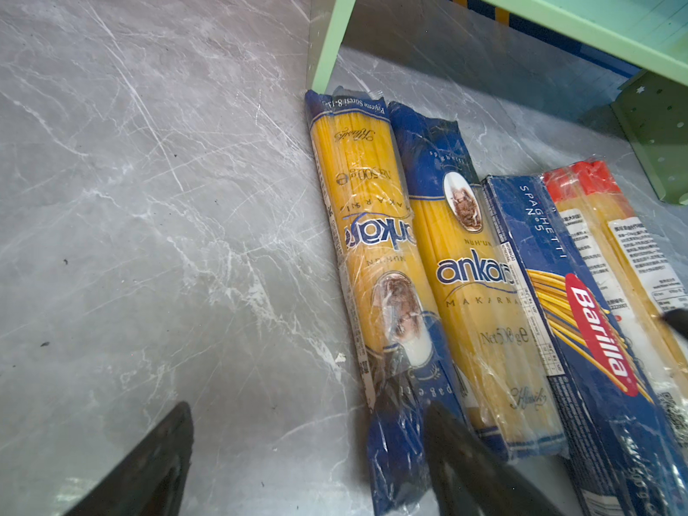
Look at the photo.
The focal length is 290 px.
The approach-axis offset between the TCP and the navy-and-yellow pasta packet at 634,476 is 4.0 centimetres.
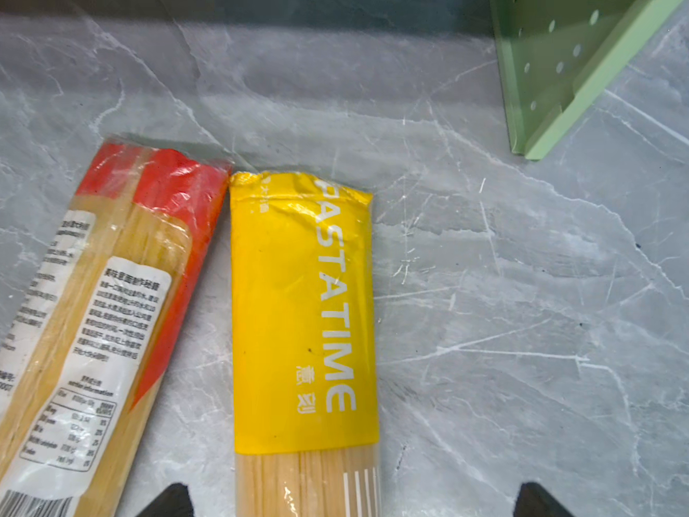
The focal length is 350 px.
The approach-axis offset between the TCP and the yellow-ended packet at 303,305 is 10.1 centimetres.
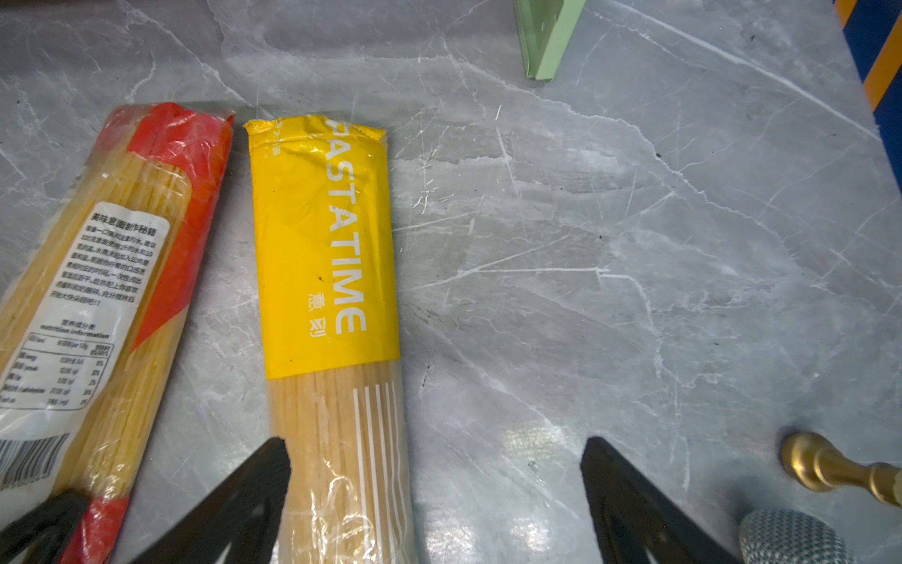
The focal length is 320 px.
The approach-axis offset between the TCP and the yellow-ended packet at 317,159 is 13.4 centimetres.
